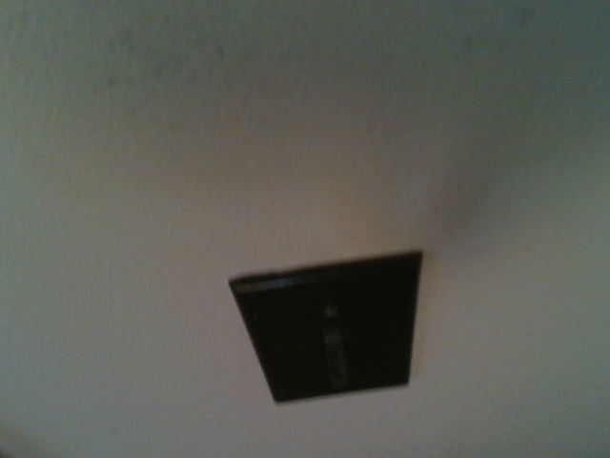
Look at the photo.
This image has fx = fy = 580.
Q1. what depth is the spot at pixel (4,272) at
(A) 9.1 centimetres (B) 16.5 centimetres (C) 53.8 centimetres (D) 29.8 centimetres
A1. B

